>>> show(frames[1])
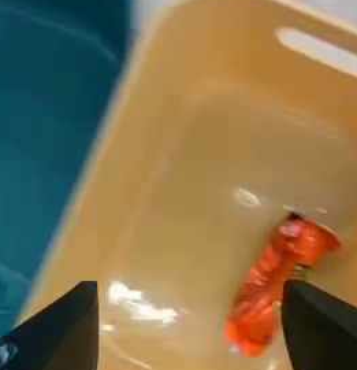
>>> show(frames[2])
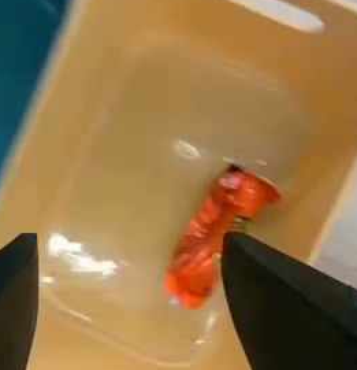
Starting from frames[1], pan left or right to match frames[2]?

right

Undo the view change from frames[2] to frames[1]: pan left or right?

right

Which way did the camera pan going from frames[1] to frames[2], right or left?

right

